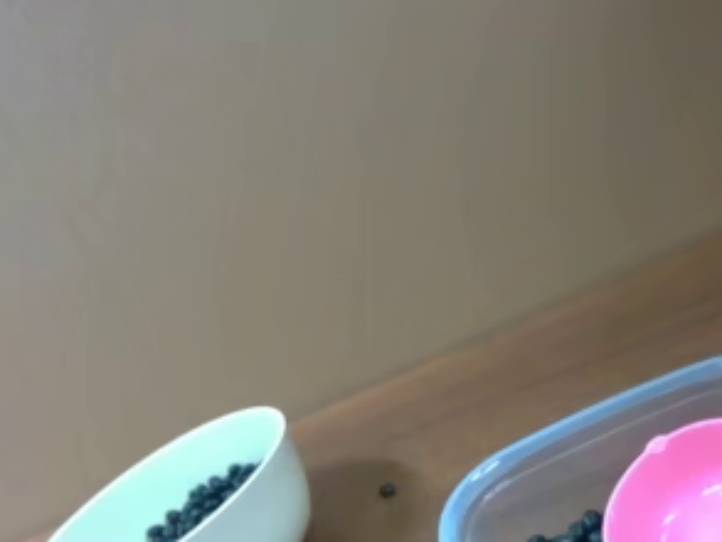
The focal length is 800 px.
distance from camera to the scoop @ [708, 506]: 27.5 centimetres.
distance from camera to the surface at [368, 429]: 57.7 centimetres.
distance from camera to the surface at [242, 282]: 62.5 centimetres.
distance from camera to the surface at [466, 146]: 58.8 centimetres.
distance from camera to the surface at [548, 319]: 60.2 centimetres.
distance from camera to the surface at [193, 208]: 60.9 centimetres.
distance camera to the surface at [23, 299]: 63.5 centimetres.
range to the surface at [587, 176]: 59.1 centimetres.
